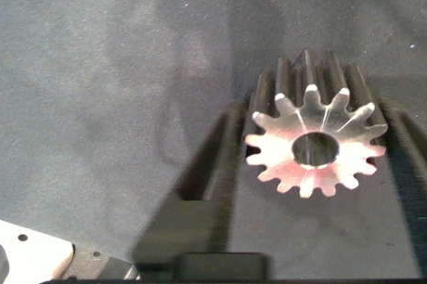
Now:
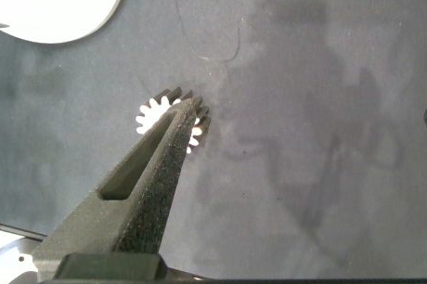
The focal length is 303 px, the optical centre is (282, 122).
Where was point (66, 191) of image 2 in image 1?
[36, 166]
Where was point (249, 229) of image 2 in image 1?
[324, 266]
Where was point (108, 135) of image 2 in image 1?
[144, 99]
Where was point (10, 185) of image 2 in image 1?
out of view
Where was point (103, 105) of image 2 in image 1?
[150, 41]
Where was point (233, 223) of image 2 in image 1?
[307, 257]
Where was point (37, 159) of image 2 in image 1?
out of view
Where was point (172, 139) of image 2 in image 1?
on the gripper
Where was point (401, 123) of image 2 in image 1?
out of view
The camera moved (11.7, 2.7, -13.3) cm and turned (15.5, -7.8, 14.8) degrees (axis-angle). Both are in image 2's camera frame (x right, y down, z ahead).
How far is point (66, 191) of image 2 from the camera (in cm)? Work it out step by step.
Same point in image 1: (36, 166)
Lens distortion: small
Corrected for the turn = (36, 166) rotated by (-15.5, 7.8, -14.8) degrees = (106, 305)
Parallax in y = 305 - 191 = 114 px
Pixels from centre = 305 - 122 = 183 px
Depth = (focal length * move down - pixels from centre * move ahead) / parallax = (303 * 2.7 - 183 * (-13.3)) / 114 = (818.1 - (-2433.9)) / 114 = 3252 / 114 = 28.5 cm
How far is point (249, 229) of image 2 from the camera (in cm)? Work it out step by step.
Same point in image 1: (324, 266)
Lens distortion: small
Corrected for the turn = (324, 266) rotated by (-15.5, 7.8, -14.8) degrees = (436, 366)
Parallax in x = 436 - 249 = 187 px
Pixels from centre = 436 - 282 = 154 px
Depth = (focal length * move right - pixels from centre * move ahead) / parallax = (303 * 11.7 - 154 * (-13.3)) / 187 = (3545.1 - (-2048.2)) / 187 = 5593.3 / 187 = 29.9 cm
